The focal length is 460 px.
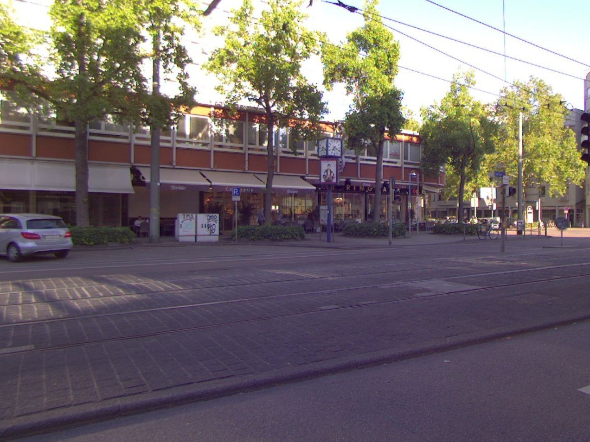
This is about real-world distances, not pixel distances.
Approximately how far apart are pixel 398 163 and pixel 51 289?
30874 mm

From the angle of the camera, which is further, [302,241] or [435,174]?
[435,174]

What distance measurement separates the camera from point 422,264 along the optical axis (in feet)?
39.4

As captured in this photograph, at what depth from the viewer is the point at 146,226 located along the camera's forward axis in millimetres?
23519

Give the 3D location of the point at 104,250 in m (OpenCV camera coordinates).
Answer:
(-7.54, 1.12, 19.46)

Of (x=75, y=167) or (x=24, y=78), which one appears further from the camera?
(x=75, y=167)

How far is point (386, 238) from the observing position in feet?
79.5

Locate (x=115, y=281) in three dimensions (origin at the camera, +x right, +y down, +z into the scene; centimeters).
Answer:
(-351, 116, 965)

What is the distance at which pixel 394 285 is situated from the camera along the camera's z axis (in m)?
8.62

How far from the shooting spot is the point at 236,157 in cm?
2988

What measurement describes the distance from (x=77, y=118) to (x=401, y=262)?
54.0 ft

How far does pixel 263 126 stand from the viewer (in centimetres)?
3099

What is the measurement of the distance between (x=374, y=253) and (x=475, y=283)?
26.5 feet

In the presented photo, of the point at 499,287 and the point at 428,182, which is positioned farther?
the point at 428,182

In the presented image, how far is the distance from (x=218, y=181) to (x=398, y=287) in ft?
65.9

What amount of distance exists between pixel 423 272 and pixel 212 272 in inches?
192

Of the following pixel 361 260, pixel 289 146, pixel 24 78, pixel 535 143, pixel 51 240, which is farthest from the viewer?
pixel 535 143

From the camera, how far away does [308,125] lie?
2681cm

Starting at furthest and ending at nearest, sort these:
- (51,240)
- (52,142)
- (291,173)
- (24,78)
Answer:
(291,173), (52,142), (24,78), (51,240)

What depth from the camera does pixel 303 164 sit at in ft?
106

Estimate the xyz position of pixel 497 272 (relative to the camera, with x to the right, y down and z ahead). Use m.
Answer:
(4.71, 1.16, 10.18)

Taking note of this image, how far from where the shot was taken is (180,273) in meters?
11.0

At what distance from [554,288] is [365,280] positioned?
3.55 metres
